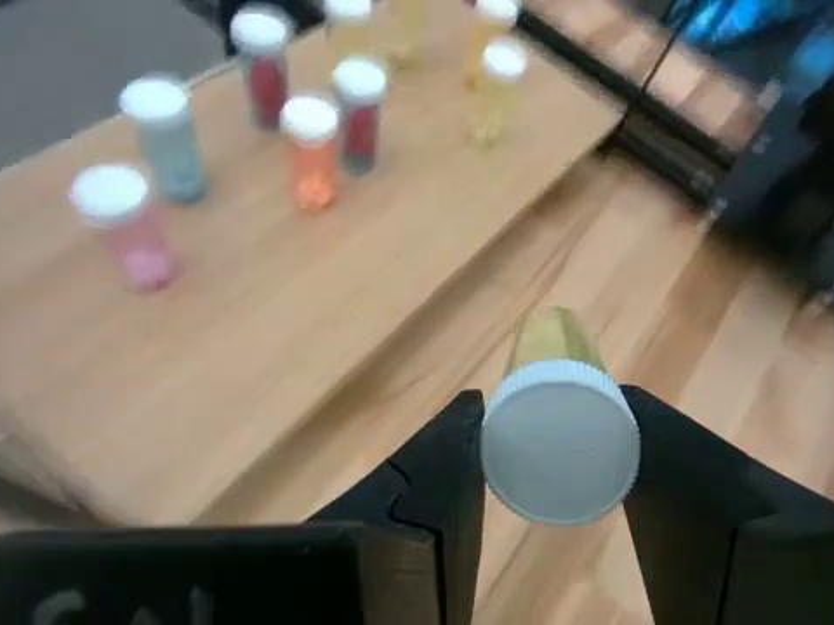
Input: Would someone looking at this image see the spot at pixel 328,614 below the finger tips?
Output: Yes
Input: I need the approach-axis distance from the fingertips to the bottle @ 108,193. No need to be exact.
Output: 13 cm
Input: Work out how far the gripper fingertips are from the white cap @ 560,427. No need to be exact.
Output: 2 cm
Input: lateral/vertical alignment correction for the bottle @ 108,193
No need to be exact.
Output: Left by 16 cm and up by 3 cm
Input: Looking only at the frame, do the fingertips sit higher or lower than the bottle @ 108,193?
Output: Lower
